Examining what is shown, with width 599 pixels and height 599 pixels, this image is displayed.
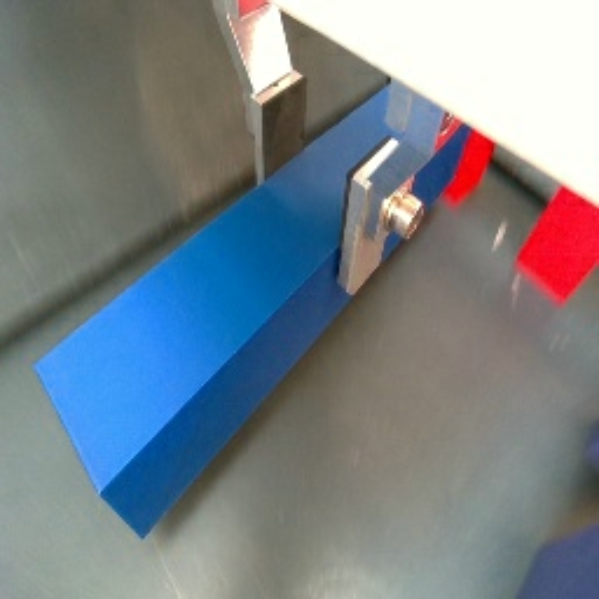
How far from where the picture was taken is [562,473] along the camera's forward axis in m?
0.157

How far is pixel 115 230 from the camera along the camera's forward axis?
181mm

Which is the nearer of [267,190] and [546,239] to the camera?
[267,190]

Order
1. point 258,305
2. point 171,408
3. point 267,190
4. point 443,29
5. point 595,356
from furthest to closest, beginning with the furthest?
point 595,356 > point 267,190 > point 258,305 > point 171,408 > point 443,29

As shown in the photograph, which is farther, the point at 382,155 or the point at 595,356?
the point at 595,356

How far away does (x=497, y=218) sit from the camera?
22.7 cm

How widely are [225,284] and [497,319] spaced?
0.145 meters

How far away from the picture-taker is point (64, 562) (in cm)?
13.1

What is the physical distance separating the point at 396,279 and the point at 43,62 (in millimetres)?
185

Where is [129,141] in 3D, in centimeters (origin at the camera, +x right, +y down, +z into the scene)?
(-8.1, -6.0, 18.2)

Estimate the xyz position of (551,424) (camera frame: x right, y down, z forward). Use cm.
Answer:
(11.9, 4.2, 16.7)

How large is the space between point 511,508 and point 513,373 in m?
0.051

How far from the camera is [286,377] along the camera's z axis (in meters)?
0.170

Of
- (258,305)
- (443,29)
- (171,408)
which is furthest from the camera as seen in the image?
(258,305)

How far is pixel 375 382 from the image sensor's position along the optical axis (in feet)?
0.563

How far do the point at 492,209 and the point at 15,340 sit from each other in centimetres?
26.9

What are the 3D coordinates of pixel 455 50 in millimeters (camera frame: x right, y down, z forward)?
(27, -31, 60)

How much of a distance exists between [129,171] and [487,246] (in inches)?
7.93

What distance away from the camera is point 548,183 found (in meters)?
0.225

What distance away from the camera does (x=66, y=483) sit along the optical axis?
14.3cm

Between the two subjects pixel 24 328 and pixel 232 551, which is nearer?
pixel 232 551

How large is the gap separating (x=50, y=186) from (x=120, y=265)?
41mm

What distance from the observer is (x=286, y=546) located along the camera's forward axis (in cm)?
13.8
